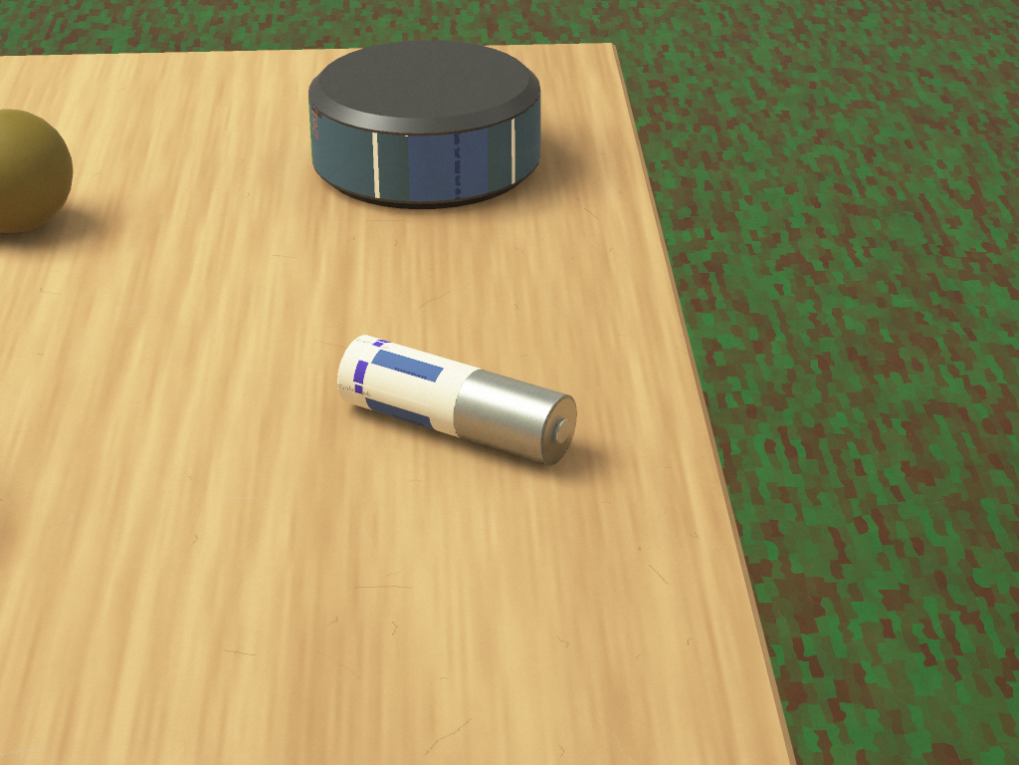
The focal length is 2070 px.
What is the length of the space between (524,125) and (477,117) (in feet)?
0.075

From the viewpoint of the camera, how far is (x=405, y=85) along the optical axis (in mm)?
750

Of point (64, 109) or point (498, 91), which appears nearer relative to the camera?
point (498, 91)

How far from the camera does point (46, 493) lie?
0.580 meters

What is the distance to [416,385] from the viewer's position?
597 millimetres

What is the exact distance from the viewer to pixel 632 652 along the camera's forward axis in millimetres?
515

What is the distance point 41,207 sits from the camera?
709mm

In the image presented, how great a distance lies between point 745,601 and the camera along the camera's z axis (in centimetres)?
53.4

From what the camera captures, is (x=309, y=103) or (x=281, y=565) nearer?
(x=281, y=565)

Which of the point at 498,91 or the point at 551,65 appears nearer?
the point at 498,91

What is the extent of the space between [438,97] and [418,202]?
0.128 ft

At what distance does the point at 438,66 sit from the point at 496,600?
0.290 m

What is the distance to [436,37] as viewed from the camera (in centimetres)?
356.3

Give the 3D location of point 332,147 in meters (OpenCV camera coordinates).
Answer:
(-0.063, -0.084, 0.740)

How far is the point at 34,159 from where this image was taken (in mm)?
702

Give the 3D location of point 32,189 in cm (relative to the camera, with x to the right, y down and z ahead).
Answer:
(-16.2, -6.5, 70.3)

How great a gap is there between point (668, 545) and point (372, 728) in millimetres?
107
